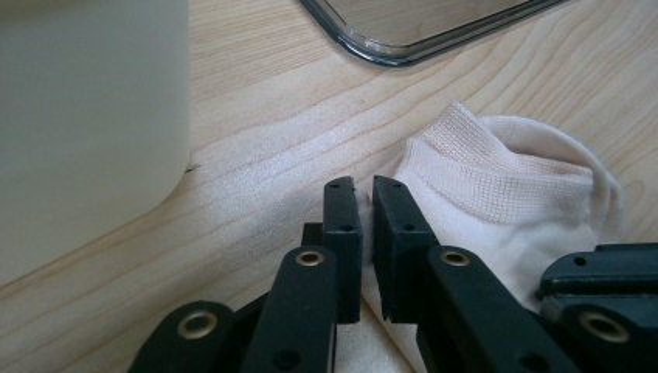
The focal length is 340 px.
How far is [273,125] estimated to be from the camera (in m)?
0.12

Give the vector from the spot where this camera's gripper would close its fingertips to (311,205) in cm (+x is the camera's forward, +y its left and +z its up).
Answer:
(0.1, 1.6, 0.0)

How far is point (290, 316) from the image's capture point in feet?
0.18

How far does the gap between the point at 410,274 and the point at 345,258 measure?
0.01 meters

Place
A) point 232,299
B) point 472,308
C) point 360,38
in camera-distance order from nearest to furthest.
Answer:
point 472,308 < point 232,299 < point 360,38

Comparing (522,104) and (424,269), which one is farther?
(522,104)

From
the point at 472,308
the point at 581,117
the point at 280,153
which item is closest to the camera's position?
the point at 472,308

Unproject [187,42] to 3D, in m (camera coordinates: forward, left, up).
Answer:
(0.061, 0.026, 0.026)

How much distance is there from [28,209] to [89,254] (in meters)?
0.03

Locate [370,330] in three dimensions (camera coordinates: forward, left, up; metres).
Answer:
(0.098, -0.012, -0.042)

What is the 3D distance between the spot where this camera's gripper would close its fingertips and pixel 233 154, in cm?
4.6

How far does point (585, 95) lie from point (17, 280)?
0.862 feet

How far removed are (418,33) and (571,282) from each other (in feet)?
0.44

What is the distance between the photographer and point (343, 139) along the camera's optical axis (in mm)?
129

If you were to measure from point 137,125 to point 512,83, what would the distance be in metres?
0.18

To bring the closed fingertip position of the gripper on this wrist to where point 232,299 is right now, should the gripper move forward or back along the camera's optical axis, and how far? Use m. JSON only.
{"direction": "back", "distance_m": 0.018}

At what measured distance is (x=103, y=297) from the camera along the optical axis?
0.09m

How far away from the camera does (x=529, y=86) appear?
0.591 feet

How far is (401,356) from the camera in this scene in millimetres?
97

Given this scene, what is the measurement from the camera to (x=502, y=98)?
16.9 centimetres

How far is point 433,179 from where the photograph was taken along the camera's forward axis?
0.331 feet

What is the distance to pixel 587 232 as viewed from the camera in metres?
0.11

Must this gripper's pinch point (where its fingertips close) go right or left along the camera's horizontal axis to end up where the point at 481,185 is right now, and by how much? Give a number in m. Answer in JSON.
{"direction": "right", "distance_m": 0.035}

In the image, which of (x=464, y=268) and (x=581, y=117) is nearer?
(x=464, y=268)

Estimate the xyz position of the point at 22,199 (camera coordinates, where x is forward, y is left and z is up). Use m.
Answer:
(0.057, 0.052, -0.002)

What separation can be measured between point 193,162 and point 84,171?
0.05 meters
